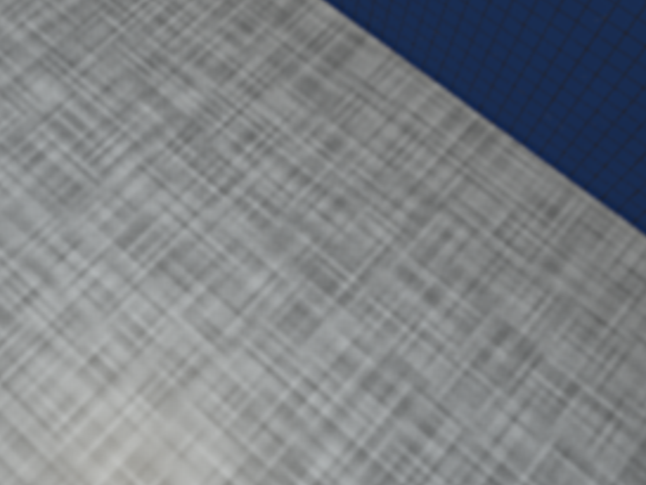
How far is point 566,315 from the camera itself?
0.167 metres

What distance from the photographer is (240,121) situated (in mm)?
177

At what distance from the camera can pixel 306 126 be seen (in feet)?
0.585

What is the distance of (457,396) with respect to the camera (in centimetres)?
15.8

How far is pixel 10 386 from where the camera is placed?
0.150m

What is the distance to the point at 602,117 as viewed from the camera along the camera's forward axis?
61.3 cm
